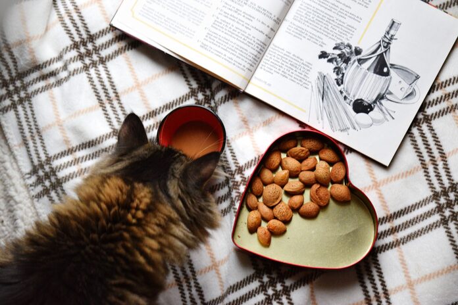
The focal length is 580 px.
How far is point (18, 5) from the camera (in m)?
0.784
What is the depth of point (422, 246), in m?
0.752
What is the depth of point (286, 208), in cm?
73.6
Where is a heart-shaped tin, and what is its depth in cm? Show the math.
Location: (319, 231)
Edge pixels: (236, 217), (377, 230)
Size in pixels = √((377 − 236)² + (230 − 217)²) = 142 px
Physical size ≈ 18.0 cm
Depth = focal length × physical size ÷ size in pixels = 580 × 18.0 ÷ 142 = 73.5 cm
